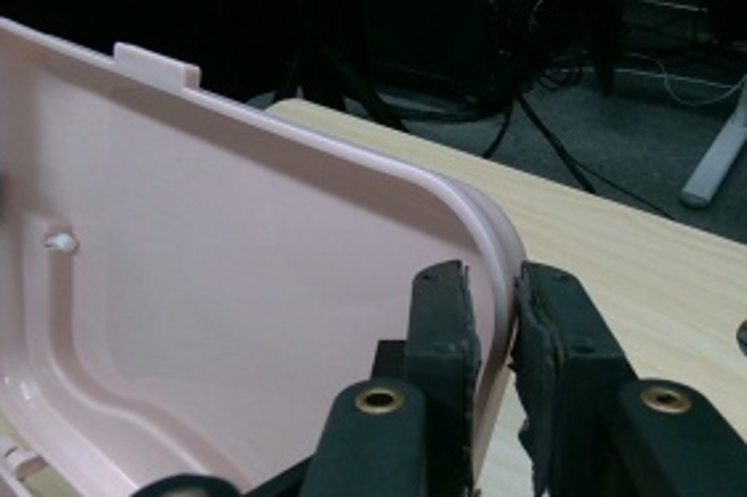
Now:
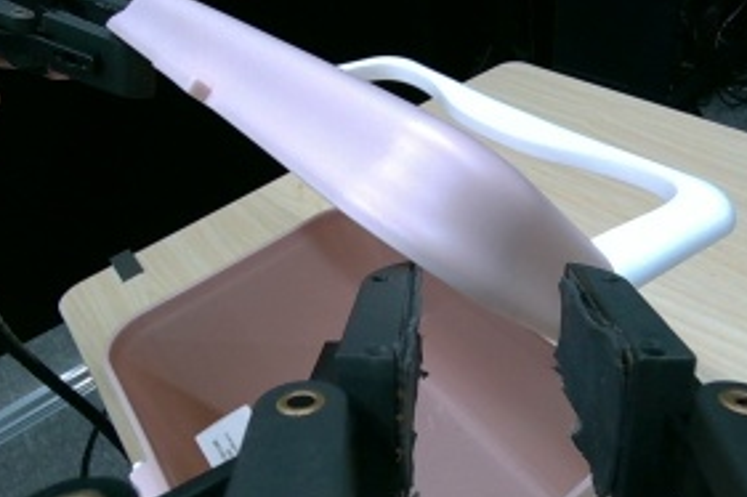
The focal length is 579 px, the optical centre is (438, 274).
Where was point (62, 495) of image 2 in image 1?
on the gripper
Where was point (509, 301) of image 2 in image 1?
moved
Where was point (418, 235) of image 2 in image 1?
moved
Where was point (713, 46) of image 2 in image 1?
[528, 30]
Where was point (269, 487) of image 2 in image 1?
on the gripper
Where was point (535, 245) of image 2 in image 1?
moved
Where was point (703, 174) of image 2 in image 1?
hidden
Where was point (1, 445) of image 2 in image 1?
out of view
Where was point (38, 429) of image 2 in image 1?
out of view
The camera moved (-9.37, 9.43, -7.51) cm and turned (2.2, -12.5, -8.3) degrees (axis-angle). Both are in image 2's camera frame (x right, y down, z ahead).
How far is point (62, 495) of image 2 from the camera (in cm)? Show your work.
In image 1: it moves with the camera, so can't triangulate
Estimated depth ≈ 5.8 cm
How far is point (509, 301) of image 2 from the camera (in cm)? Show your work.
In image 1: it moved, so can't triangulate
Estimated depth ≈ 10.5 cm
